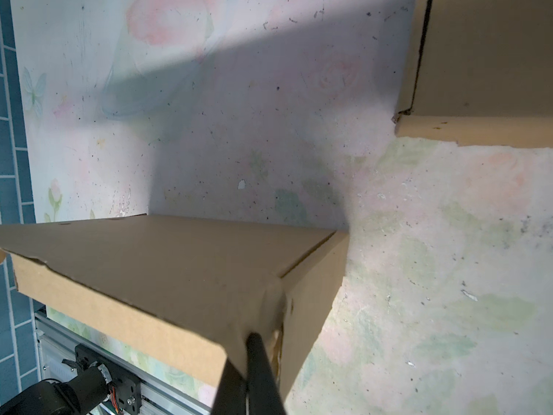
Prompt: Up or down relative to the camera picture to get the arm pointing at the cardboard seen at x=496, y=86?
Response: up

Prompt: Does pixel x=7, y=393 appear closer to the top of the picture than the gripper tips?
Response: no

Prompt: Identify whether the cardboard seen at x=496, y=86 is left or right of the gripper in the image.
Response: right

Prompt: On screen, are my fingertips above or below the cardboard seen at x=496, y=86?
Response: below

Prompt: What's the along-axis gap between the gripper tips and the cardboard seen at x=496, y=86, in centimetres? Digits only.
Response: 9.7

